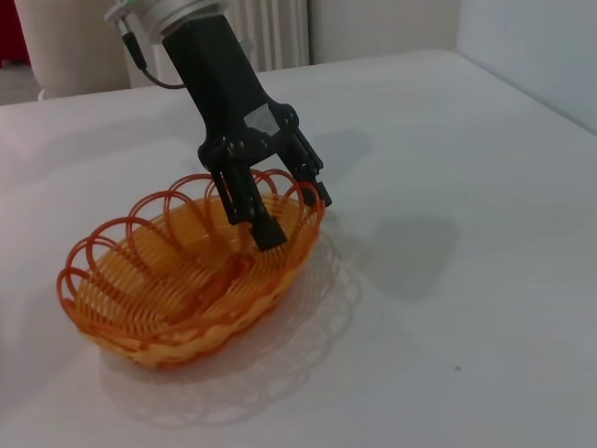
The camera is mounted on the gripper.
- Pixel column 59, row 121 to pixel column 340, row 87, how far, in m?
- ~0.283 m.
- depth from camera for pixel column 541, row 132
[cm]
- ~59.5 cm.
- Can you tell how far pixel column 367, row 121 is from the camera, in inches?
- ~24.8 in.
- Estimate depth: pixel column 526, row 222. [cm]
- ~46.6 cm.
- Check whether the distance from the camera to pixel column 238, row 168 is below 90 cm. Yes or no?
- Yes.
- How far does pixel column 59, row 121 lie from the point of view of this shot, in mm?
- ~655 mm.
